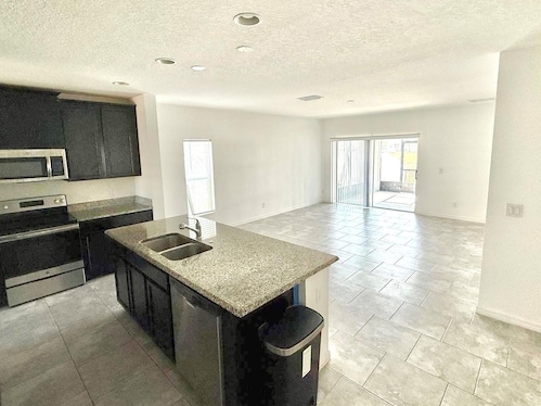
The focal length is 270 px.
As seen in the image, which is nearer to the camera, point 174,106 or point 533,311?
point 533,311

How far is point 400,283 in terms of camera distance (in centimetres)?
334

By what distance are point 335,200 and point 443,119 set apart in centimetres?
345

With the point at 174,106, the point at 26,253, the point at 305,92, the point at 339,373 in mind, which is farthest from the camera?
the point at 174,106

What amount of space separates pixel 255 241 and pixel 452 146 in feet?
18.5

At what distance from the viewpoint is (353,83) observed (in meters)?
3.32

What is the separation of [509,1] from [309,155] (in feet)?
20.4

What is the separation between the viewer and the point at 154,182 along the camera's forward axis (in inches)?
156

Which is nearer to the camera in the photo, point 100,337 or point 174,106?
point 100,337

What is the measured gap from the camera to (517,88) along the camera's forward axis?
2.23 m

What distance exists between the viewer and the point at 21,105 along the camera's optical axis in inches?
120

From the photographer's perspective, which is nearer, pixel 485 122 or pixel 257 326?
pixel 257 326

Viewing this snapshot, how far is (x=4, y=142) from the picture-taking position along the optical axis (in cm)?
301

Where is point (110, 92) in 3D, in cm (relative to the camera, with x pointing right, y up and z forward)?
(-217, 150, 362)

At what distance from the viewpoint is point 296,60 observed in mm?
2383

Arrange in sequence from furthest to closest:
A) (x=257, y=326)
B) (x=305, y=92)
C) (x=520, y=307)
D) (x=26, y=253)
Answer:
(x=305, y=92), (x=26, y=253), (x=520, y=307), (x=257, y=326)

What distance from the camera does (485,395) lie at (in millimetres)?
1856

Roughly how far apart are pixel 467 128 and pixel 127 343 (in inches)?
271

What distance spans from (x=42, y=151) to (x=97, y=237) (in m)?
1.20

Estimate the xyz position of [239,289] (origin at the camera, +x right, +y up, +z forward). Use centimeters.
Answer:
(-17, -47, 153)

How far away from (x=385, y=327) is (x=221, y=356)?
172cm

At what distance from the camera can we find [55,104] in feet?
10.8

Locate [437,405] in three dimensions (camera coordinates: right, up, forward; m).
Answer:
(1.08, -1.30, 1.81)
